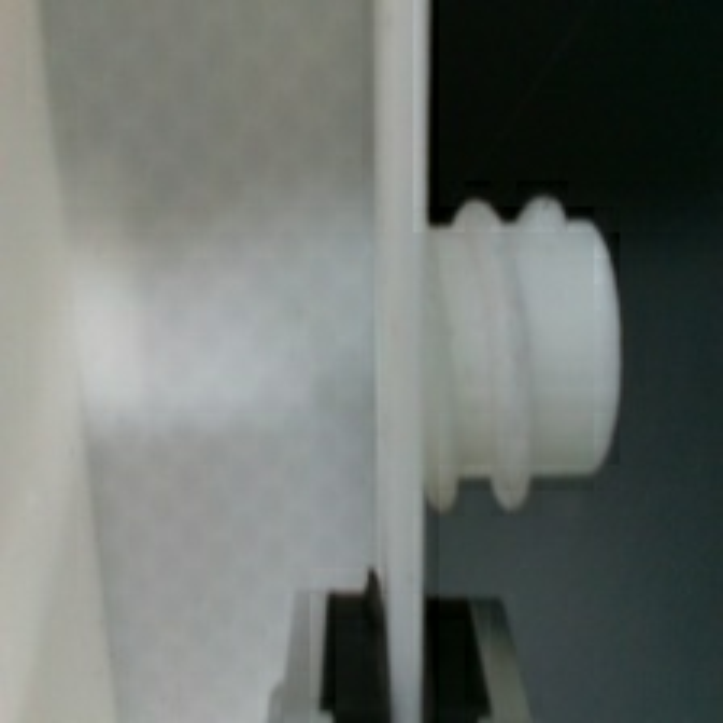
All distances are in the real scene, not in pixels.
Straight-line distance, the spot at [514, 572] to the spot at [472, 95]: 2.3 inches.
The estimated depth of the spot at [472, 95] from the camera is 3.7 inches.
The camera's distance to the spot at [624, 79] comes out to 3.7 inches.
